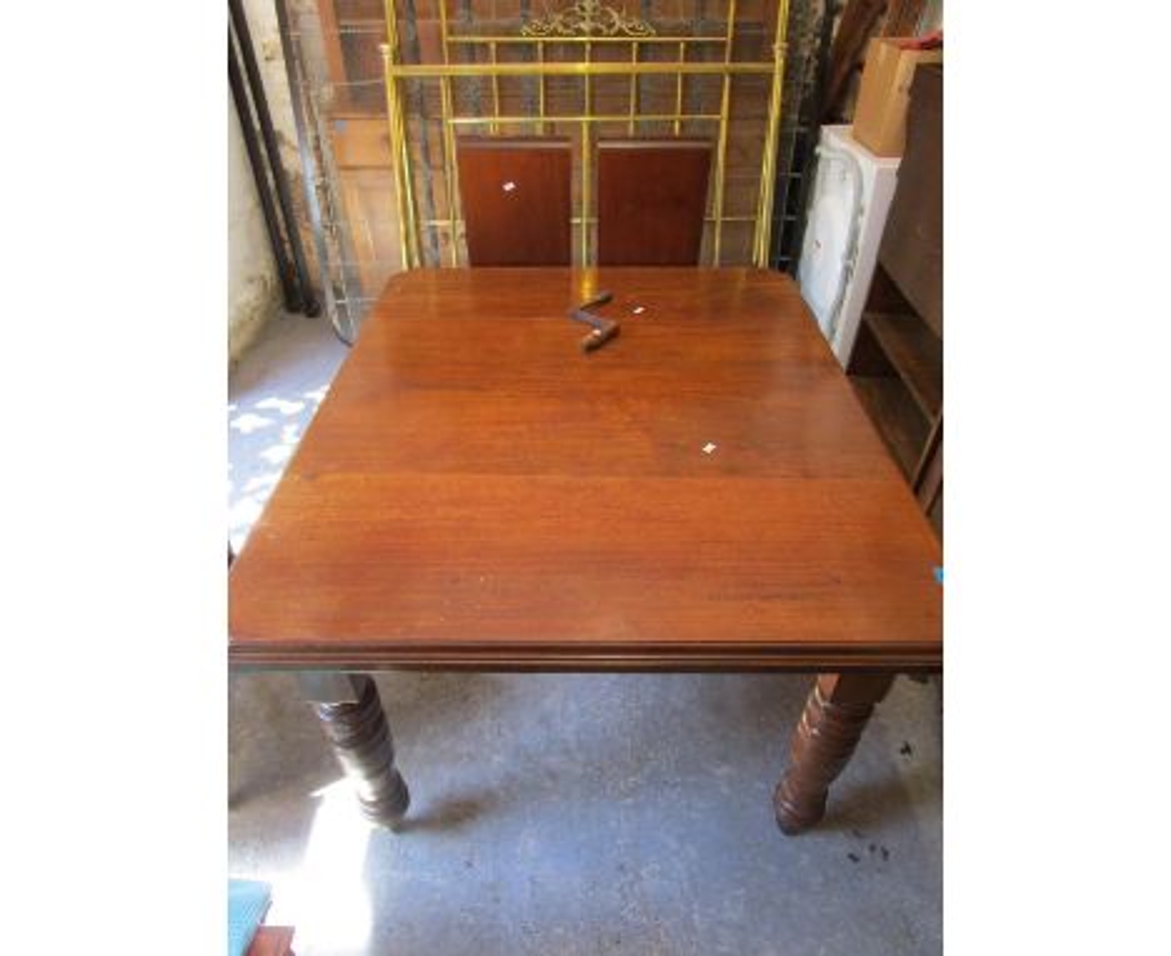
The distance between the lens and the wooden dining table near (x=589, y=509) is 1.28 meters.
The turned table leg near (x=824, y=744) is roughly 0.11 meters across.
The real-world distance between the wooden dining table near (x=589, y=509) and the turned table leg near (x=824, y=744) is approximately 0.63 meters.
